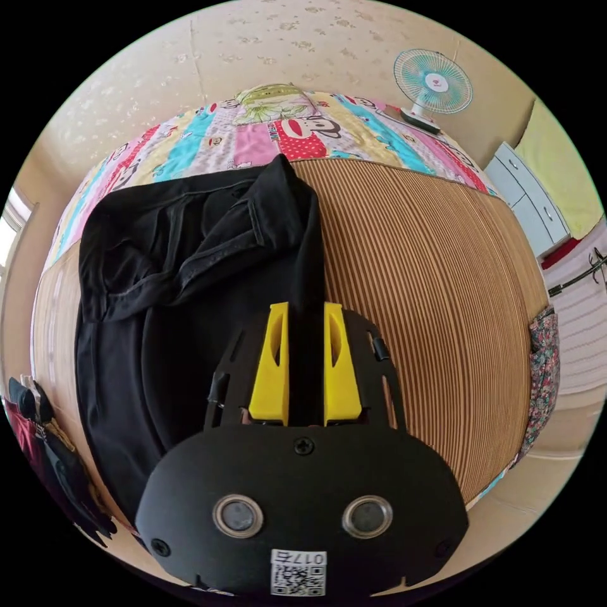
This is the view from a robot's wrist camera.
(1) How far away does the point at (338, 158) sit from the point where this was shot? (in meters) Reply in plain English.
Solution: The point at (338, 158) lies at roughly 0.352 m from the camera.
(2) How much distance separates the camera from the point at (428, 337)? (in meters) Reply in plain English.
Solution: The distance from the camera to the point at (428, 337) comes out to 0.241 m.
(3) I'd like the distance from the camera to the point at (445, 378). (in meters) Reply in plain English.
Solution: The point at (445, 378) sits 0.224 m from the camera.
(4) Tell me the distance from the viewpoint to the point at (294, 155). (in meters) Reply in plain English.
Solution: In camera coordinates, the point at (294, 155) has a depth of 0.353 m.
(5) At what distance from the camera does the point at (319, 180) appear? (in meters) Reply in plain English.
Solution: The distance from the camera to the point at (319, 180) comes out to 0.323 m.
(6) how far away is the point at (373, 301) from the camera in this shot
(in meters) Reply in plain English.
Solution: The range from the camera to the point at (373, 301) is 0.255 m.
